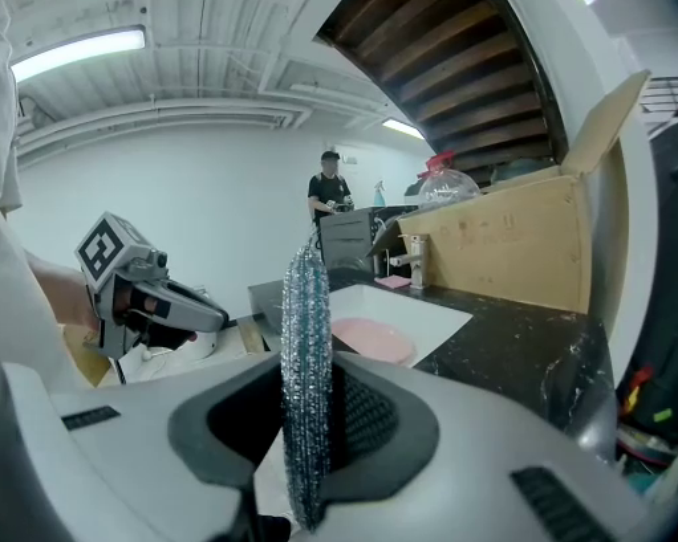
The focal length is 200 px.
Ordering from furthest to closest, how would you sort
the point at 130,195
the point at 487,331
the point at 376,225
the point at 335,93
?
the point at 335,93, the point at 130,195, the point at 376,225, the point at 487,331

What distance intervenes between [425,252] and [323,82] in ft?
8.287

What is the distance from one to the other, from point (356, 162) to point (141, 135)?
304.0 centimetres

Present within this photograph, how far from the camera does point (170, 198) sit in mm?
1682

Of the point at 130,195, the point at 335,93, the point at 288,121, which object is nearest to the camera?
the point at 130,195

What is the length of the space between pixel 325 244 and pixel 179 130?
230.0 centimetres

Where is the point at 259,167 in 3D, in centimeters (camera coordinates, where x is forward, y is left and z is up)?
(220.8, 98.4, 131.1)

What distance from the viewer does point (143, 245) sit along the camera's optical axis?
6.65 inches

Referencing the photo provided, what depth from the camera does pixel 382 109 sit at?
97.82 inches

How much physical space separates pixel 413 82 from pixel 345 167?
1.620m

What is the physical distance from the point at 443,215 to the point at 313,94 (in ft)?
7.899

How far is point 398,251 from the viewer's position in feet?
3.594

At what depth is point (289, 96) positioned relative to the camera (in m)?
1.730

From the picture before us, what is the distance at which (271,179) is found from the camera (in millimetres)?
2311

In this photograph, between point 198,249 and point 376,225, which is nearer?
point 376,225

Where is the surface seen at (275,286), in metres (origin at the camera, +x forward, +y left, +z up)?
(0.793, 0.259, -0.067)

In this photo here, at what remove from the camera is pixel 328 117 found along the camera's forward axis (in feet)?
8.424

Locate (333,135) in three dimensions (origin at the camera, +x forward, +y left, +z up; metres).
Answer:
(2.722, 0.034, 2.088)

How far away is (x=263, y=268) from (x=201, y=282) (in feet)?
2.536

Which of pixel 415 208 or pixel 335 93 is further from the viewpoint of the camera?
pixel 335 93

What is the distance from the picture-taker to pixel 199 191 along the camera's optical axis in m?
1.859

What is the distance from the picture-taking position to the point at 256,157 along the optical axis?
7.124 ft

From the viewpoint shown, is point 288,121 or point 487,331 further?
point 288,121
